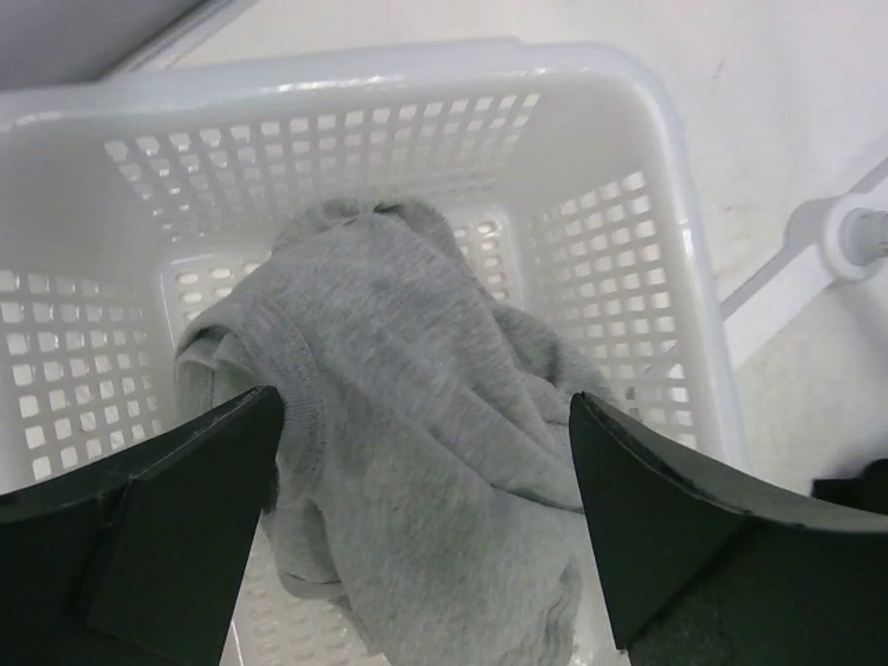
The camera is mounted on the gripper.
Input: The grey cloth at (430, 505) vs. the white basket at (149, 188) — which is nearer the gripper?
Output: The grey cloth
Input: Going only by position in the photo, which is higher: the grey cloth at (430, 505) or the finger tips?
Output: The finger tips
